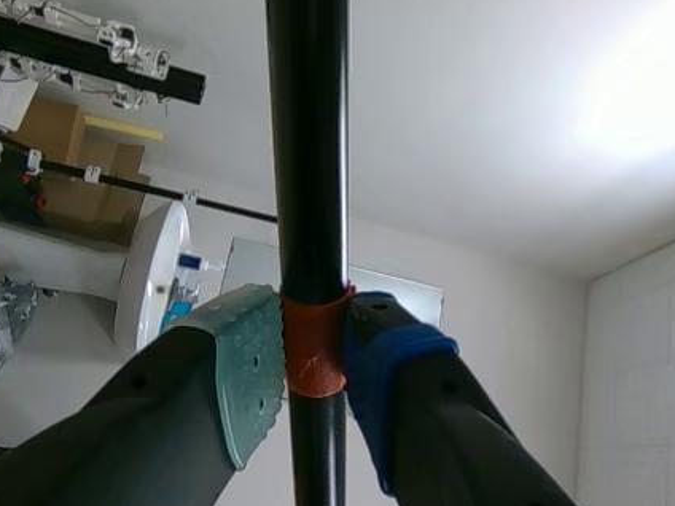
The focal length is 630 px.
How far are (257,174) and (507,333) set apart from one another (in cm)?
127.3

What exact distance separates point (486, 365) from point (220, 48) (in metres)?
1.671

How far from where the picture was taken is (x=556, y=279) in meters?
2.837

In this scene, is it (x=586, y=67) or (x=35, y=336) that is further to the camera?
(x=35, y=336)

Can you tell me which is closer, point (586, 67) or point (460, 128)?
point (586, 67)

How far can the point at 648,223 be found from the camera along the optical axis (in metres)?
2.254

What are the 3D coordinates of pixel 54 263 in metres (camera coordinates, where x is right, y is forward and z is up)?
(-0.952, 2.149, -0.037)

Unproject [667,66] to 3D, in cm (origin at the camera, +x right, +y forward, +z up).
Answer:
(82.1, 152.5, 46.6)

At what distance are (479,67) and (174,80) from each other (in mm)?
821

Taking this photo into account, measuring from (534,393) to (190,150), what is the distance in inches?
68.73

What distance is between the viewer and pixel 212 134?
224.9 centimetres

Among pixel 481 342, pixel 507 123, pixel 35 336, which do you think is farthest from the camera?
pixel 481 342

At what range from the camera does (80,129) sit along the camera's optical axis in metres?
2.238

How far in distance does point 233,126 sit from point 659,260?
170.6cm

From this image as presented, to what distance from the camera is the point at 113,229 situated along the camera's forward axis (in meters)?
2.388

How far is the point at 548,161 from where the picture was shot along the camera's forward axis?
2.019 metres

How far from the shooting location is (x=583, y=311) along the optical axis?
2.820 m

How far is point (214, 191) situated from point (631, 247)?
1703 mm

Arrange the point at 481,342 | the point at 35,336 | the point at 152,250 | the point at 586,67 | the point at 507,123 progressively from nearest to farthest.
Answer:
the point at 586,67 → the point at 507,123 → the point at 152,250 → the point at 35,336 → the point at 481,342

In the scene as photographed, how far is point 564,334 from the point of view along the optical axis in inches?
108.79

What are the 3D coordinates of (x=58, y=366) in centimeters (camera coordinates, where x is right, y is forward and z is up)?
(-103.3, 233.1, -42.3)

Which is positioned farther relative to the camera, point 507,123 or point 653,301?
point 653,301

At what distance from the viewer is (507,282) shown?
9.127 ft
